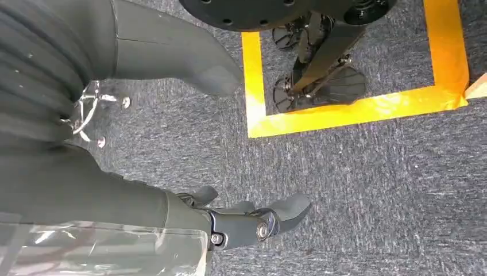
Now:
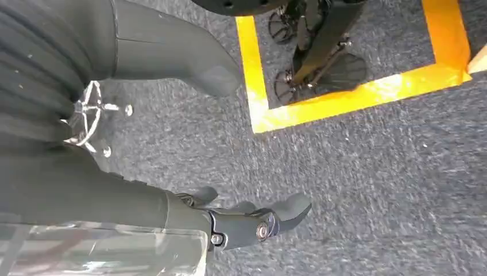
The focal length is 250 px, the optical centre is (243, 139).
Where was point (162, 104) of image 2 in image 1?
[160, 100]
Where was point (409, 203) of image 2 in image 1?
[395, 222]
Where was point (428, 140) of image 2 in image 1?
[420, 161]
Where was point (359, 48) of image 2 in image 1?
[360, 62]
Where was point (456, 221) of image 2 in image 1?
[440, 244]
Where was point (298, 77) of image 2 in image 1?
[297, 87]
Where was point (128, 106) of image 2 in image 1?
[126, 98]
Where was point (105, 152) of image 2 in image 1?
[99, 142]
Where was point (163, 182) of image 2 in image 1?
[155, 178]
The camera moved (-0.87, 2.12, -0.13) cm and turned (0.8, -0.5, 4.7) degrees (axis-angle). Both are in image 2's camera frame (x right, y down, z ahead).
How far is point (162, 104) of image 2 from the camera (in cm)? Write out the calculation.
In image 1: (160, 100)
Lens distortion: small
Without the rotation = (160, 100) rotated by (-0.8, 0.5, -4.7) degrees = (160, 110)
Shift in y = 110 - 104 = 6 px, too small to triangulate
Depth by eye ≈ 90.1 cm
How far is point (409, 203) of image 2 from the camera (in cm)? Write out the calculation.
In image 1: (395, 222)
Lens distortion: small
Without the rotation = (395, 222) rotated by (-0.8, 0.5, -4.7) degrees = (405, 213)
Shift in y = 213 - 203 = 10 px
Pixels from centre = 213 - 139 = 74 px
Depth = (focal length · move down - pixels from centre · move ahead) / shift = (250 · 2.12 - 74 · (-0.13)) / 10 = (530 - (-9.62)) / 10 = 539.62 / 10 = 54.0 cm
